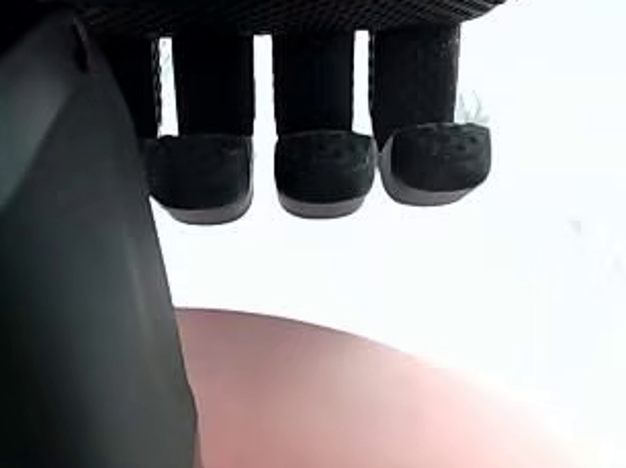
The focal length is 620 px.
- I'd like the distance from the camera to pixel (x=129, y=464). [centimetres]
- 6.4 centimetres
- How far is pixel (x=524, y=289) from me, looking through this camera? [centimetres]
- 39.8 centimetres
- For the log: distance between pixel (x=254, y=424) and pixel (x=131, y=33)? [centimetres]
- 14.2 centimetres
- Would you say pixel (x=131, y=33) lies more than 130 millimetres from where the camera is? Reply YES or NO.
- NO
